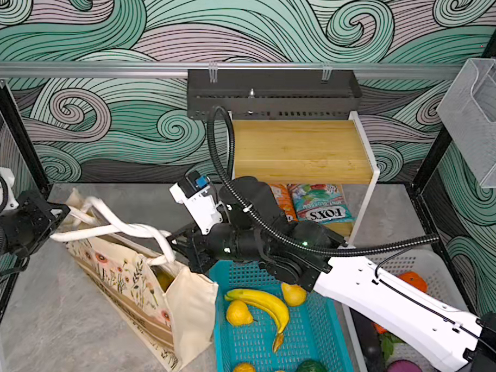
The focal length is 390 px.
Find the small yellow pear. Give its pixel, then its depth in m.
(238, 312), 0.909 m
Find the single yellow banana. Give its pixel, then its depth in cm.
(267, 302), 91.3 cm
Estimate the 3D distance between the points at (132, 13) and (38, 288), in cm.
69.4
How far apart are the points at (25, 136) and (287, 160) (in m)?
0.750
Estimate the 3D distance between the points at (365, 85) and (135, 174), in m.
0.706
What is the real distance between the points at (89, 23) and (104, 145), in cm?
34.2
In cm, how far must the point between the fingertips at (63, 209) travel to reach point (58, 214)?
3.6
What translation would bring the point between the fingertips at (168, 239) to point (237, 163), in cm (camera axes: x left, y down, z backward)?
-12.8, -14.9, -13.1
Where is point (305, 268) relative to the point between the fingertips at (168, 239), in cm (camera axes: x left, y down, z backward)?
-19.2, 2.4, 19.0
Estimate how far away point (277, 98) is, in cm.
96.9
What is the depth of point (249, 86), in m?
0.956
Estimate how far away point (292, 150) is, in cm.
83.7
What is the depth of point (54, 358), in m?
0.889
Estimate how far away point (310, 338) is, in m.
0.911
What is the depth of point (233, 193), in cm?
49.4
